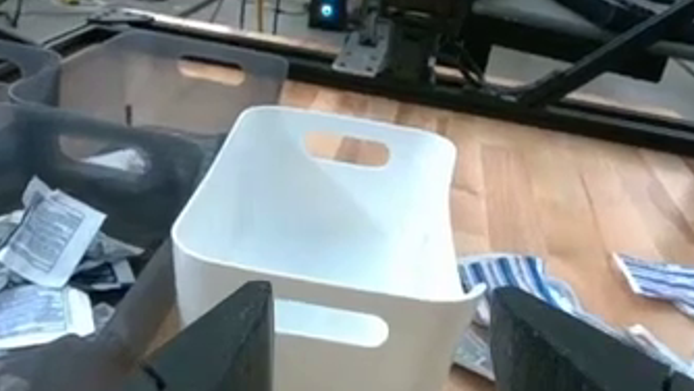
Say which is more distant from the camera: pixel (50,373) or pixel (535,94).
Pixel (535,94).
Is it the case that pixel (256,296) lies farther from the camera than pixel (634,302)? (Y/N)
N.
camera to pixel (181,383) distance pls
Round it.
7 cm.
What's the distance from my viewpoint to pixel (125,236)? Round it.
42 cm.
